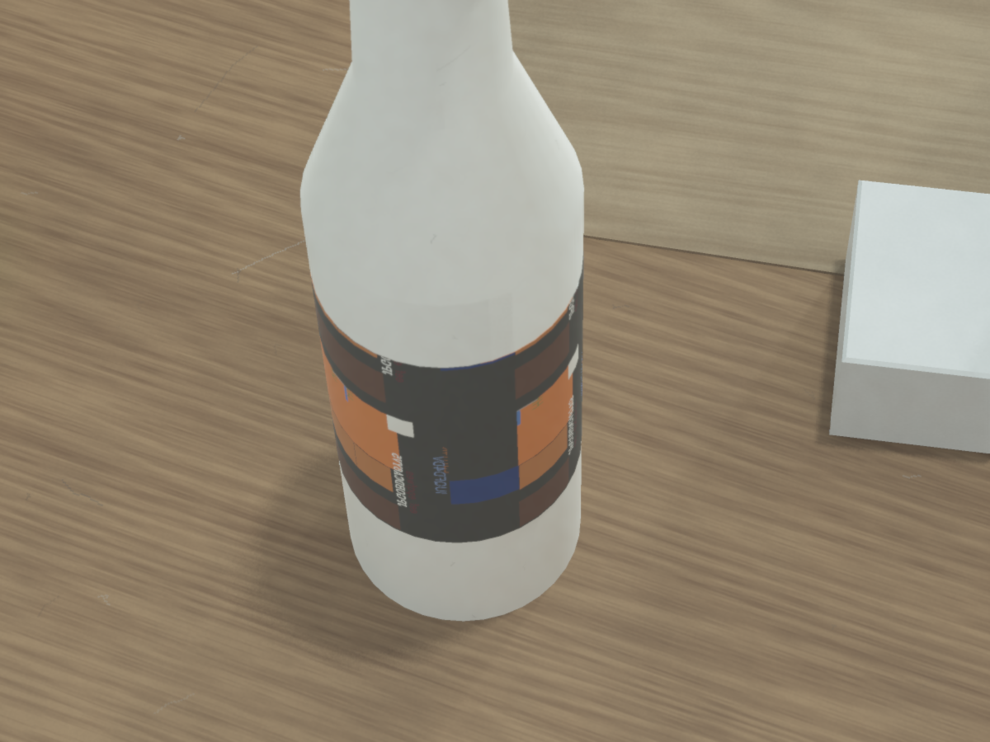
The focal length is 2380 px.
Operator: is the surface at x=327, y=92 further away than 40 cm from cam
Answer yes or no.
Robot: Yes
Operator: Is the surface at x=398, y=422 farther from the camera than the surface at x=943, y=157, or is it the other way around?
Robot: The surface at x=943, y=157
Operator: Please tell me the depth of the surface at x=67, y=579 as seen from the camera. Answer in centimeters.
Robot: About 61.0 cm
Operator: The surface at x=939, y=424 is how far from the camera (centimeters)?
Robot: About 61.4 cm
